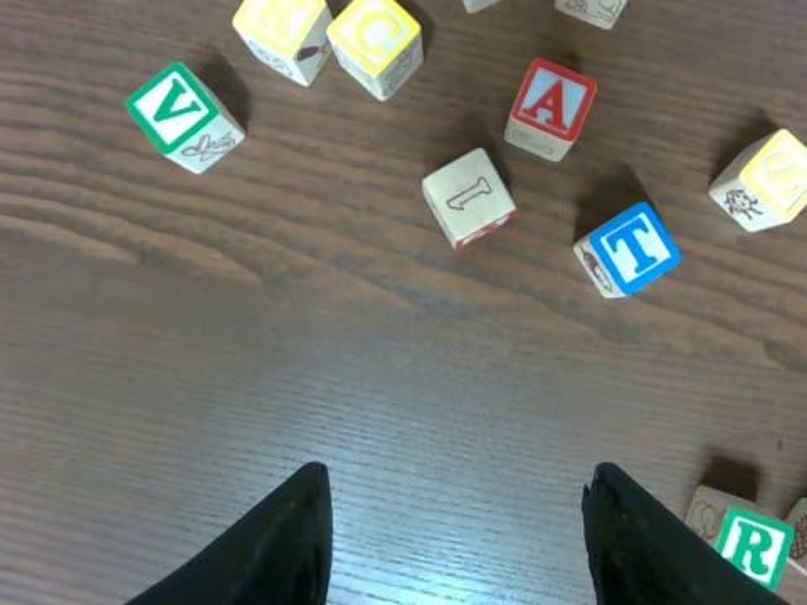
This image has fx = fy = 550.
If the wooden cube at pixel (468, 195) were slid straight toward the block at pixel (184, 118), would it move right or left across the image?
left

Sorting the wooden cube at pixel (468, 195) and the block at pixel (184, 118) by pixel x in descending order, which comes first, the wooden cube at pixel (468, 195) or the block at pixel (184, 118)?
the wooden cube

